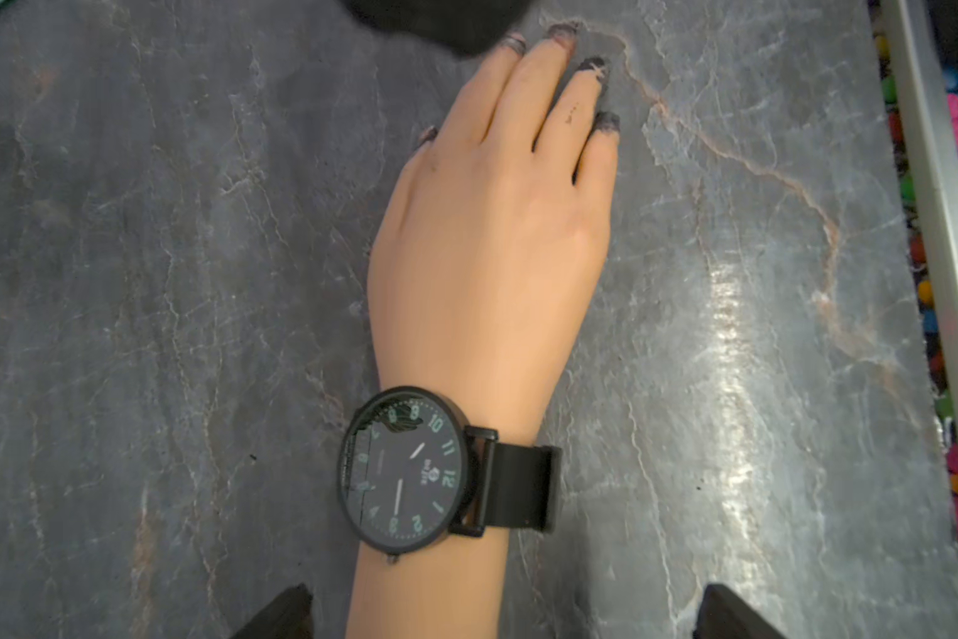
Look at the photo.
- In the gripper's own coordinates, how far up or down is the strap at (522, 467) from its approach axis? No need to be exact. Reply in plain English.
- In the gripper frame, the vertical correction needed to align with the strap at (522, 467) is 1 centimetre up.
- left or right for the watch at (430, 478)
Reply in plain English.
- The watch at (430, 478) lies to the gripper's left.
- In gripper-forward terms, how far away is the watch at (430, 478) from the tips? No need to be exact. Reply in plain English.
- To be level with the watch at (430, 478), the gripper must still advance 3 centimetres.
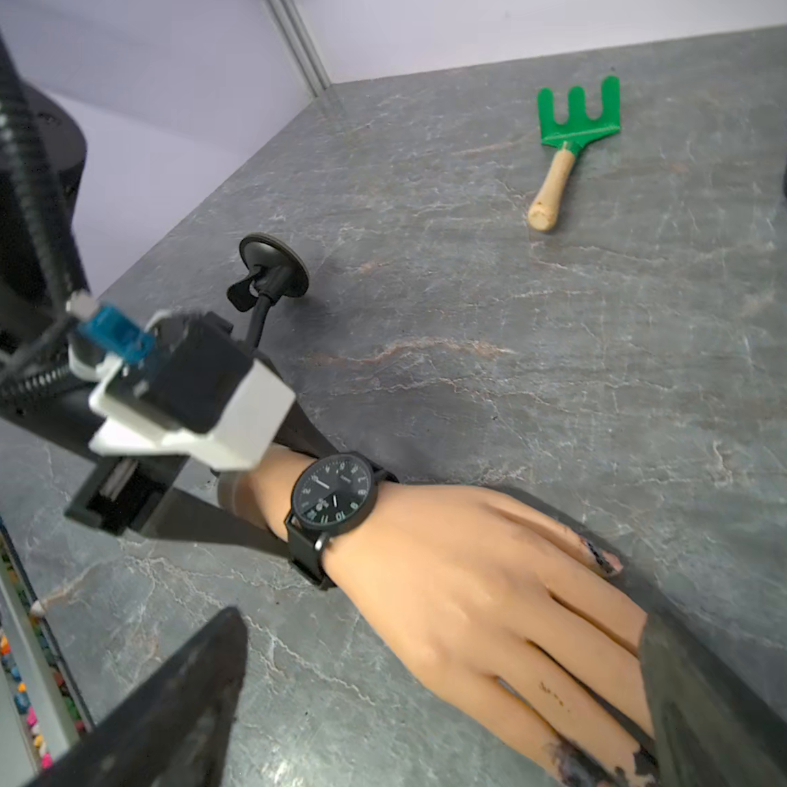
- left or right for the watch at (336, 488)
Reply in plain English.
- The watch at (336, 488) lies to the gripper's left.
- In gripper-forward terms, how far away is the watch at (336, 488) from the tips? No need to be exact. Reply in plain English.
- To be level with the watch at (336, 488), the gripper must still advance 11 centimetres.
